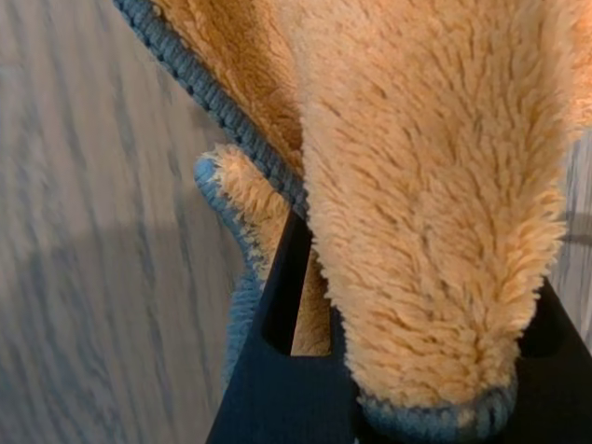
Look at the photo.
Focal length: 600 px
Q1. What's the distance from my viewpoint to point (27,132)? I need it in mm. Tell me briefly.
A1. Point (27,132) has a depth from the camera of 145 millimeters.

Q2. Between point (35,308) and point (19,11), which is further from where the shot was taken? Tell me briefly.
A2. Comparing point (19,11) with point (35,308), the object at greater depth is point (35,308).

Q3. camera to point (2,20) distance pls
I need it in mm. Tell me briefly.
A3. The z-distance from the camera to point (2,20) is 134 millimeters.

